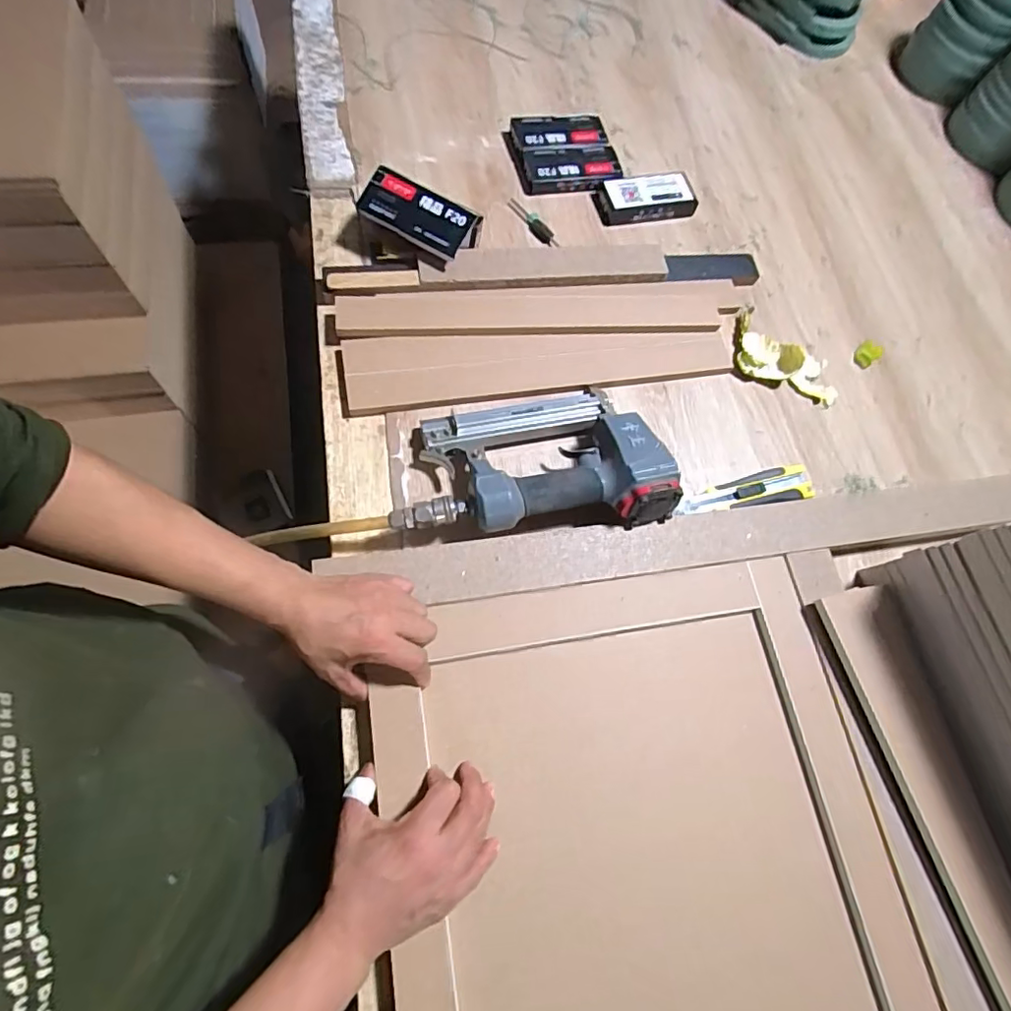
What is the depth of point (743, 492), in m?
0.55
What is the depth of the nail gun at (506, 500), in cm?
52.0
